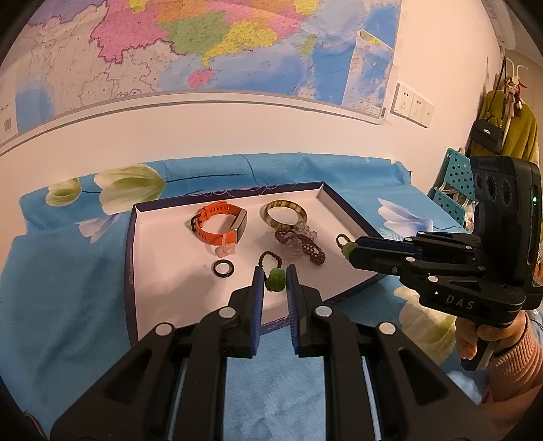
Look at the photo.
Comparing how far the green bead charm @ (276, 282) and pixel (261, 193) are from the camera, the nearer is the green bead charm @ (276, 282).
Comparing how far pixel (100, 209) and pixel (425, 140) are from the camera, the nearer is pixel (100, 209).
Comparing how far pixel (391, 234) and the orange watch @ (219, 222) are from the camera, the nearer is the orange watch @ (219, 222).
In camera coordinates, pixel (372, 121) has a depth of 426 millimeters.
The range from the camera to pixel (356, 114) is 395 millimeters.
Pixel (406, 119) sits 465 millimeters from the camera.
